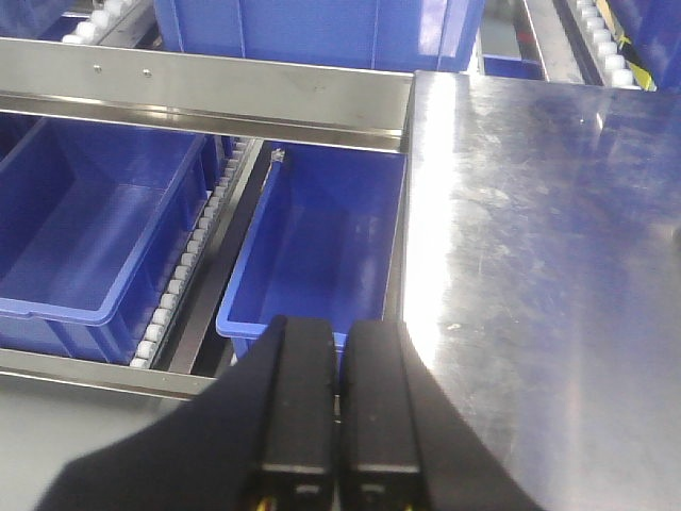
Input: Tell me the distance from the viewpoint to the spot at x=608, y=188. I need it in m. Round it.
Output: 0.36 m.
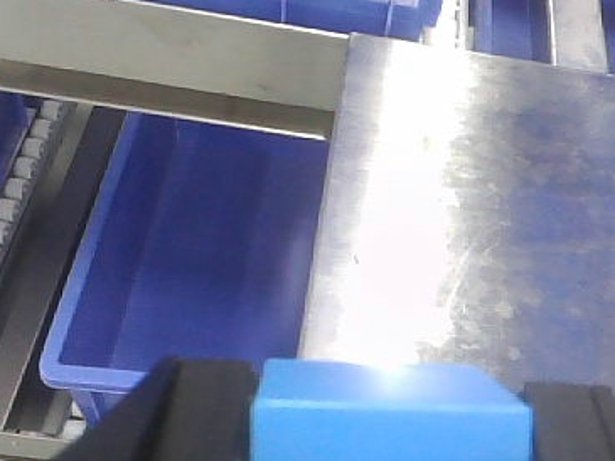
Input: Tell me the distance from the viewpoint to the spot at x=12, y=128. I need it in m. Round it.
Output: 1.09 m.
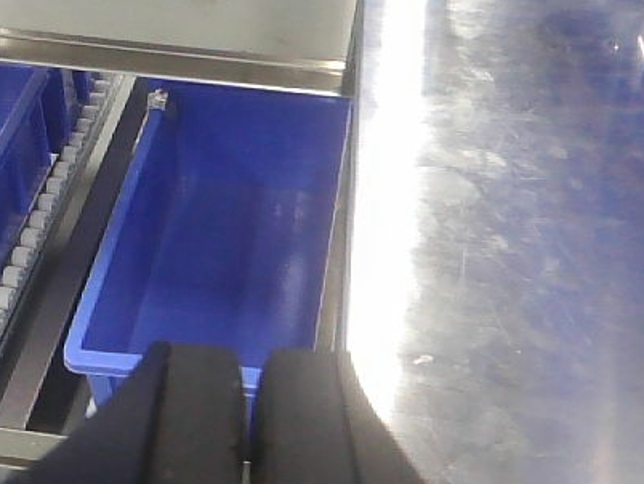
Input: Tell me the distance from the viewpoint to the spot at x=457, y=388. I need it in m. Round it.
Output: 0.26 m.
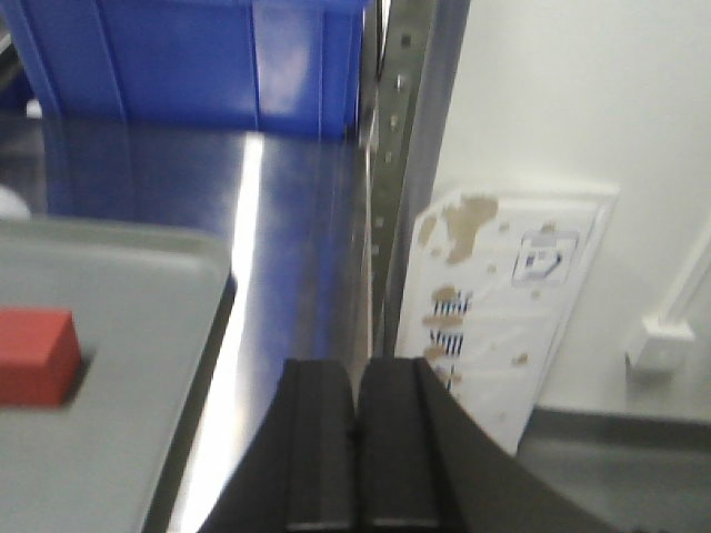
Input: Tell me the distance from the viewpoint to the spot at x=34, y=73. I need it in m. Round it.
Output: 0.57 m.
